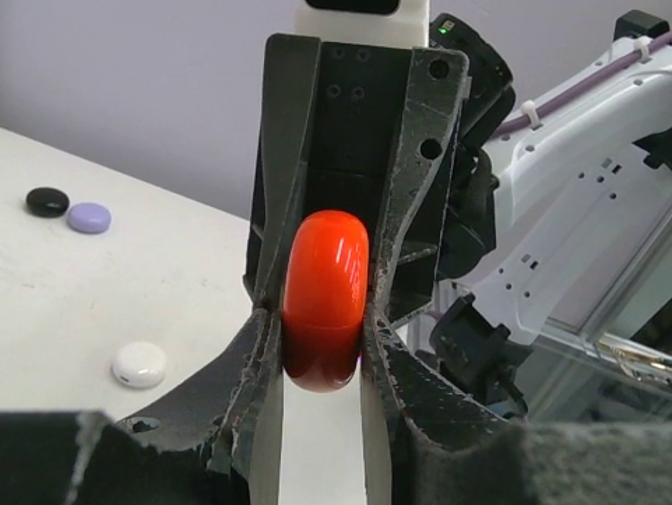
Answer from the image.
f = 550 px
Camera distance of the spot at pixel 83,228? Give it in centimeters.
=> 65.5
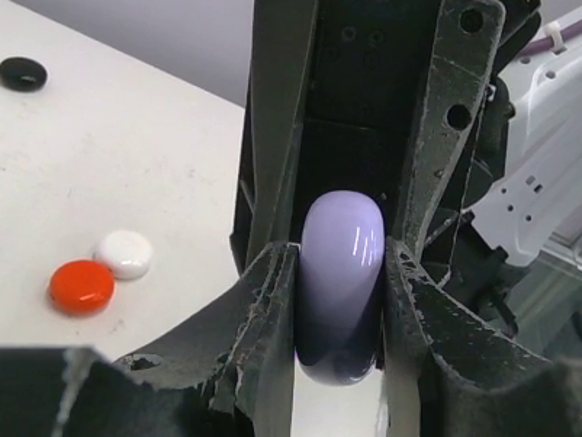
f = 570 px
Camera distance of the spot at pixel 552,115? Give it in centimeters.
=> 34.6
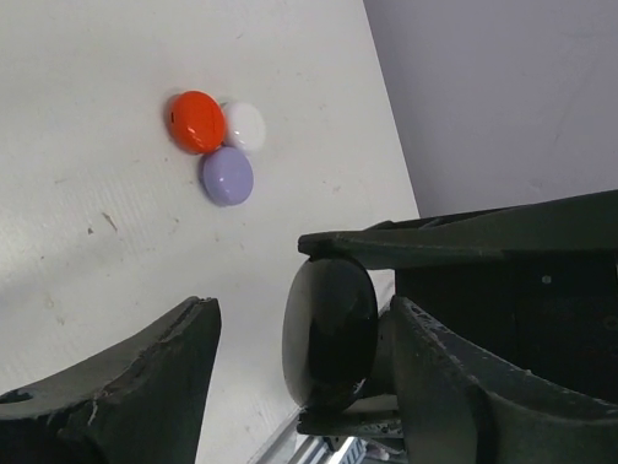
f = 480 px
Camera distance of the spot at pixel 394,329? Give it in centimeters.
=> 13.6
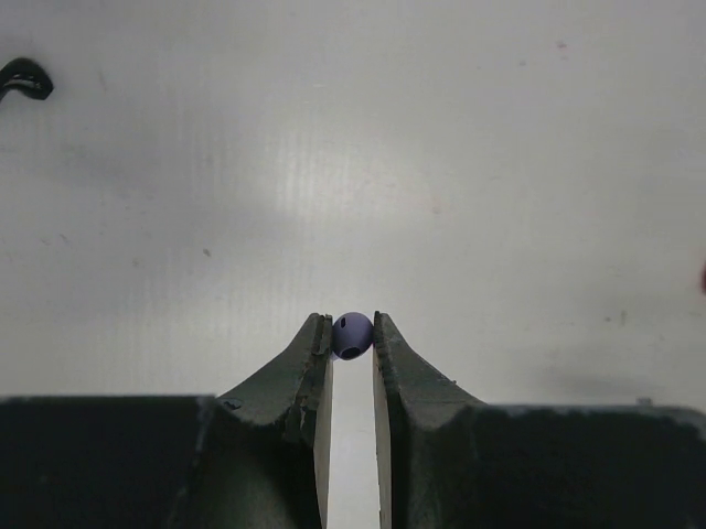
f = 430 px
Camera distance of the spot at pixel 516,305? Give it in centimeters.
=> 30.5
